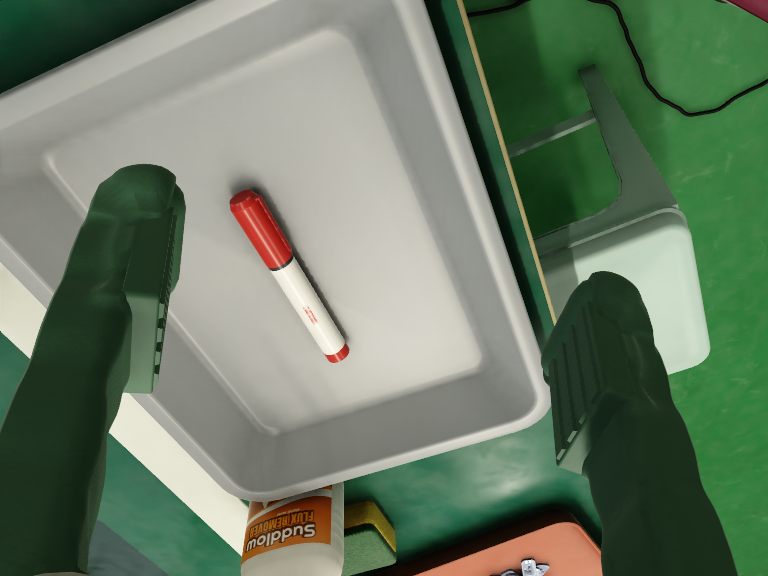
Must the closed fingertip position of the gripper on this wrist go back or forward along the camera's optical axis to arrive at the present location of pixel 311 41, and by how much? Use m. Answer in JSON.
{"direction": "forward", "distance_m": 0.168}

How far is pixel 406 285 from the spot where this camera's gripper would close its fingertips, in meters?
0.265

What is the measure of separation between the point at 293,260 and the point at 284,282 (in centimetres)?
1.5

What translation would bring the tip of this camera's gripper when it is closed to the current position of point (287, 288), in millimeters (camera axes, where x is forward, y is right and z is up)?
(240, -59, -2)

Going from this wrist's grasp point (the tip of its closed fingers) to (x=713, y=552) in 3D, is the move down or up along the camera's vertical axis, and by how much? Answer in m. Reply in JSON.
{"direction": "down", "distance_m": 0.038}

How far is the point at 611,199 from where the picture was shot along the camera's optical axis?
123.8 centimetres

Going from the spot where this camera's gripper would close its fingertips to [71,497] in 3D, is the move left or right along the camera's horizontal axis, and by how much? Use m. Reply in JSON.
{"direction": "left", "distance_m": 0.032}

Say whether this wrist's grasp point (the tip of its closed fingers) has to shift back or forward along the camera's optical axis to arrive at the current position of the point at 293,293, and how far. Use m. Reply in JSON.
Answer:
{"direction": "forward", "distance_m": 0.242}

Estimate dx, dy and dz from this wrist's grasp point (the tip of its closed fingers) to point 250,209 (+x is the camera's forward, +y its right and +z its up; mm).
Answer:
(205, -74, 42)

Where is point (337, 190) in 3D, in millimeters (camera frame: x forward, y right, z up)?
(355, -27, 57)

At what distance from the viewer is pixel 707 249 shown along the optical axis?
132.7 cm

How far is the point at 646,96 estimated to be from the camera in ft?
3.640

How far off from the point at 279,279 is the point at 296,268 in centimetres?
1.2

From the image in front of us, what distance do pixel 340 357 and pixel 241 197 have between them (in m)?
0.132

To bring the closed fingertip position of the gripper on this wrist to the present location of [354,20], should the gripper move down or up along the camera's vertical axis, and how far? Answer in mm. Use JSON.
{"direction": "up", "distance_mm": 127}

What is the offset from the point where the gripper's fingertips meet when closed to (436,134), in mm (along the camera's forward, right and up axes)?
(166, 27, 75)

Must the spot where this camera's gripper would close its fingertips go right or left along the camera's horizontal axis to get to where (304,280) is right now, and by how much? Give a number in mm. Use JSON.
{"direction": "left", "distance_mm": 49}

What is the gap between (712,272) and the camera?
1366 mm

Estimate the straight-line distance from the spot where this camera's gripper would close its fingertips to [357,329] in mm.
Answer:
288

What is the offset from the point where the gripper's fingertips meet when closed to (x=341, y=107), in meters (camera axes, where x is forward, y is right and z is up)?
(0.189, -0.022, 0.095)
